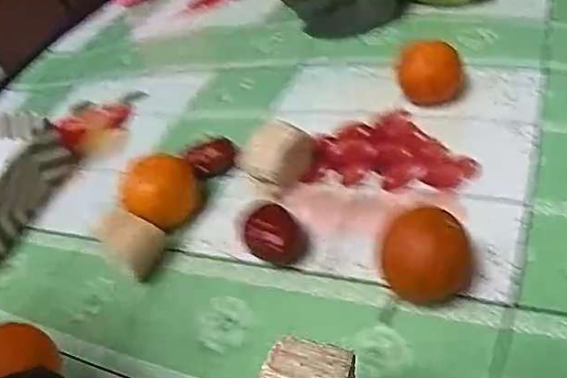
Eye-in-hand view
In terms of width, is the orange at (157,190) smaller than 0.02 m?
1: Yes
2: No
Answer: 2
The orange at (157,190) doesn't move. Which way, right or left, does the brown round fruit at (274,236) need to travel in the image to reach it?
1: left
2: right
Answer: 1
